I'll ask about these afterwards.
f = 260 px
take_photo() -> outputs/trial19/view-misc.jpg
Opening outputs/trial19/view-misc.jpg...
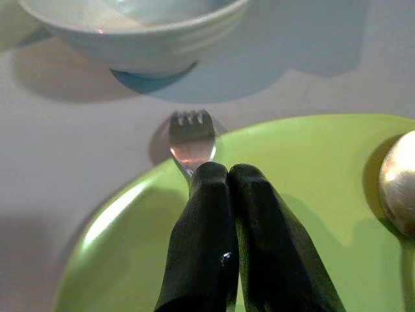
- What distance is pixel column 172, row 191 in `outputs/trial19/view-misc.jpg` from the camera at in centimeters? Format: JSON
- {"value_cm": 12.9}
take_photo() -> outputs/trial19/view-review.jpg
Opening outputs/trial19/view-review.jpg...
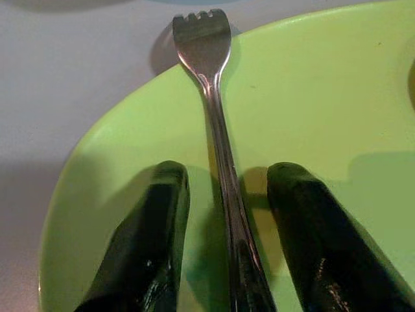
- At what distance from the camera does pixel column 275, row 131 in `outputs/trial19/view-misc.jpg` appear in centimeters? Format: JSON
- {"value_cm": 14.5}
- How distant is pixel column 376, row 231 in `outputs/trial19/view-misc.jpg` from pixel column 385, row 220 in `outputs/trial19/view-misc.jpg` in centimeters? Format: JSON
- {"value_cm": 0.7}
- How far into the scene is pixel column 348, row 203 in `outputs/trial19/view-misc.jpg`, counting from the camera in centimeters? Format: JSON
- {"value_cm": 12.6}
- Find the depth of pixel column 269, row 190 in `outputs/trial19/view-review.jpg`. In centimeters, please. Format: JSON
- {"value_cm": 9.9}
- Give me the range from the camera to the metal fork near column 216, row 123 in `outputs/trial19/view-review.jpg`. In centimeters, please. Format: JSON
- {"value_cm": 11.2}
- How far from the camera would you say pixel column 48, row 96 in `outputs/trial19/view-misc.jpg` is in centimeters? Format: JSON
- {"value_cm": 19.0}
